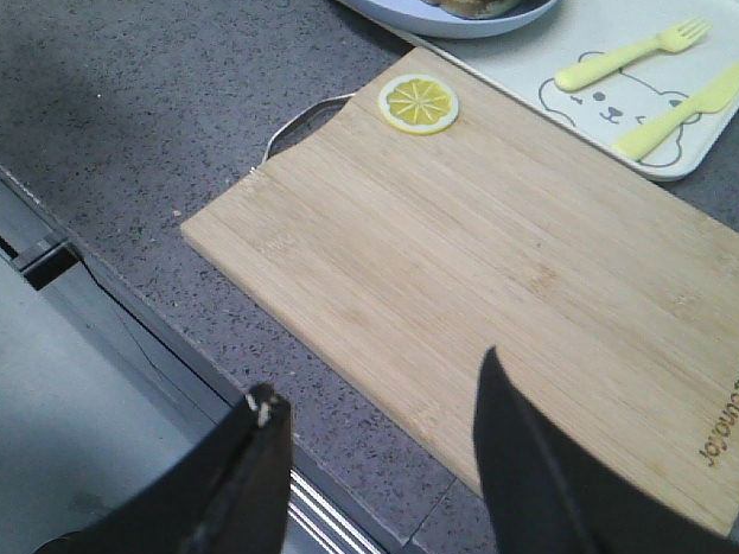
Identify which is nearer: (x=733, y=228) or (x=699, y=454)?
(x=699, y=454)

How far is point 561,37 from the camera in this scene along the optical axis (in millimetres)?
494

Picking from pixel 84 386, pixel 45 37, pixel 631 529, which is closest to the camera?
pixel 631 529

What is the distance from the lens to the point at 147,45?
458 millimetres

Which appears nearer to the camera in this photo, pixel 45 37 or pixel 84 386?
pixel 45 37

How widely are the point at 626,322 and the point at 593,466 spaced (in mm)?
287

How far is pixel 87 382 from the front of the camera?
114.9 centimetres

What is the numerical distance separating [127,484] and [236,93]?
2.859 feet

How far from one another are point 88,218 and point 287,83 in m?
0.178

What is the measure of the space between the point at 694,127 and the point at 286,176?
312mm

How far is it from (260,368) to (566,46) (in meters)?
0.368

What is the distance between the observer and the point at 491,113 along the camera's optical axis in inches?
16.61

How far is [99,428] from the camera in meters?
1.109

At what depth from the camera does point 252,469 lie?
0.082 meters

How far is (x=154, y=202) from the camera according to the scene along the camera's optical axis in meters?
0.383

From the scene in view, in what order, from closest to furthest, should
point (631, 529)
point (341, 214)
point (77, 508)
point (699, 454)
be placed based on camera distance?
point (631, 529)
point (699, 454)
point (341, 214)
point (77, 508)

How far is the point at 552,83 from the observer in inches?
18.26

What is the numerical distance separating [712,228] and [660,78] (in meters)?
0.160

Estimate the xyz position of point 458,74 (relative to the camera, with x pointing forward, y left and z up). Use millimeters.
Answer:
(441, -67, 154)

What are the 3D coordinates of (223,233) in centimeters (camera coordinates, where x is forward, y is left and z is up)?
(35.5, 8.9, 2.7)

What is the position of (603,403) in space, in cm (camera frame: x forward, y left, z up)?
(31.4, -12.4, -6.7)

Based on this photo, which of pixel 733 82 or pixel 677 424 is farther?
pixel 733 82

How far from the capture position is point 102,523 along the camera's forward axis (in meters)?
0.069
